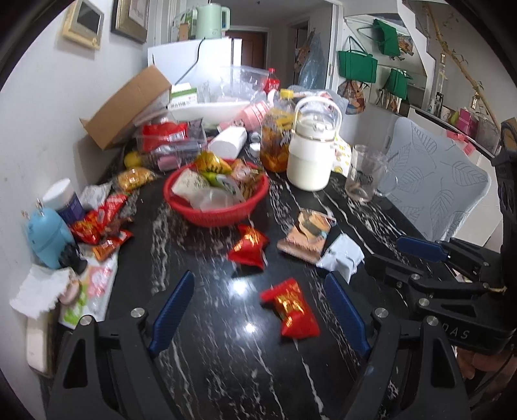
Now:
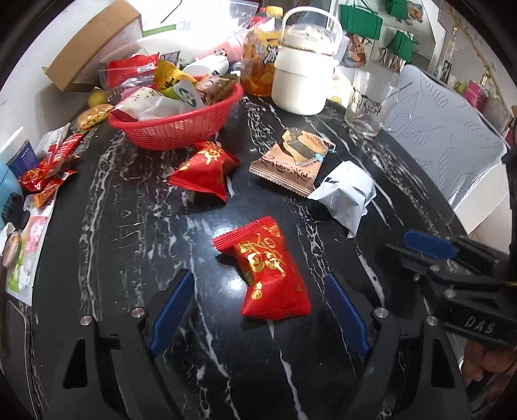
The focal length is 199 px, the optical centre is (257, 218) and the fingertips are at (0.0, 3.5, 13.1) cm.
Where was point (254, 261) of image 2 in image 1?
[286, 305]
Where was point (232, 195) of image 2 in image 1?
[267, 264]
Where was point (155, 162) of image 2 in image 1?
[206, 237]
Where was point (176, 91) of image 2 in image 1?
[219, 182]
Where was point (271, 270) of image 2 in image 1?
[296, 310]
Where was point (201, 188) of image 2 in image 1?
[248, 261]
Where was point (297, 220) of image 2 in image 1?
[310, 280]
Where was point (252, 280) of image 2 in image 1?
[284, 317]
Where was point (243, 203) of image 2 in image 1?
[274, 270]
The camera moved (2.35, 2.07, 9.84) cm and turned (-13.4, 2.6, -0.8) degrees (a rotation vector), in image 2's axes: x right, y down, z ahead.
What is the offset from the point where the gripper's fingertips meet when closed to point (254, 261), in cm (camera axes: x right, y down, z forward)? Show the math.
In image 1: (286, 305)
Lens distortion: too large to triangulate
Depth by eye ≈ 12.1 cm
Right of the camera = (x − centre x) × depth / focal length = (254 − 257) × 12.1 / 199 = -0.2 cm
Down from the camera = (y − centre y) × depth / focal length = (261 − 218) × 12.1 / 199 = 2.6 cm
From the fingertips = (right, down, depth) − fingertips = (-0.2, 2.6, 12.1) − (0.0, 3.5, 13.1) = (-0.2, -0.9, -1.0) cm
Between the fingers? maybe
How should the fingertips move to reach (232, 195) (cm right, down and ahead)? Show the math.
In image 1: (267, 264)
Lens distortion: small
Without the rotation = (267, 264) rotated by (13.4, -2.6, 0.8) degrees = (257, 217)
Parallax in x = 257 − 232 = 25 px
Pixels from centre = 257 − 257 = 0 px
Depth = (focal length × move right − pixels from centre × move ahead) / parallax = (199 × 2.35 − 0 × 9.84) / 25 = (467.65 − 0) / 25 = 467.65 / 25 = 18.7 cm
Right of the camera = (x − centre x) × depth / focal length = (232 − 257) × 18.7 / 199 = -2.3 cm
Down from the camera = (y − centre y) × depth / focal length = (195 − 218) × 18.7 / 199 = -2.2 cm
From the fingertips = (right, down, depth) − fingertips = (-2.3, -2.2, 18.7) − (0.0, 3.5, 13.1) = (-2.3, -5.7, 5.6) cm
Between the fingers? no
